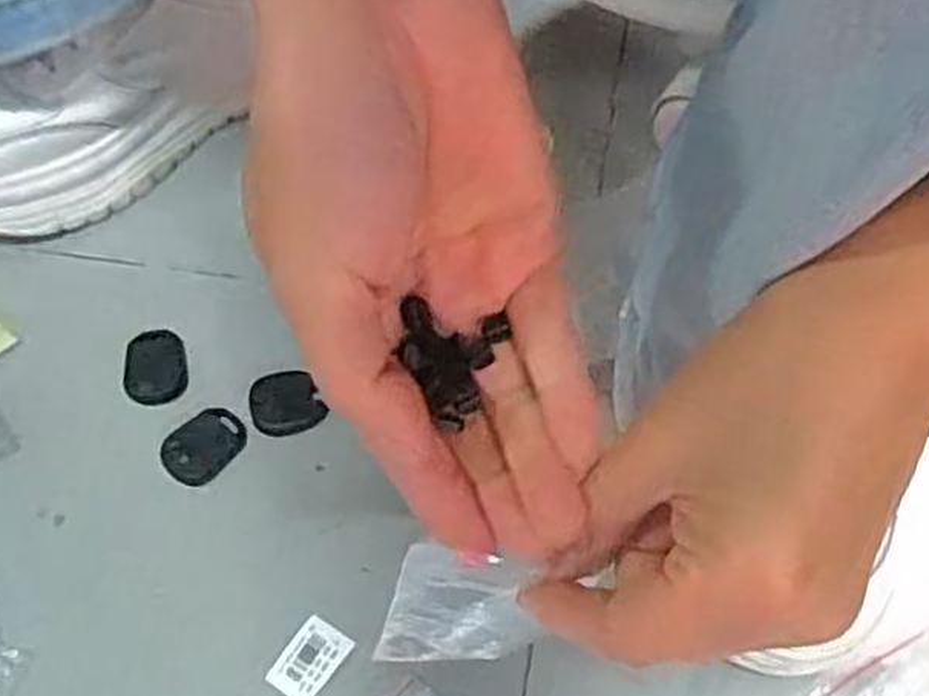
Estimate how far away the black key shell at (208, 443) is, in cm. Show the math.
Edges: (171, 477), (235, 414)
Physical span ≈ 4.1 cm
Apparent span = √((235 − 171)² + (477 − 414)²) = 90 px
Focal length ≈ 990 px
Distance from the camera = focal length × physical span / apparent span = 990 × 4.1 / 90 = 45.1 cm
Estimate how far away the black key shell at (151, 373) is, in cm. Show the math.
Edges: (155, 329), (155, 407)
Physical span ≈ 3.7 cm
Apparent span = 407 − 329 = 78 px
Distance from the camera = focal length × physical span / apparent span = 990 × 3.7 / 78 = 47.0 cm
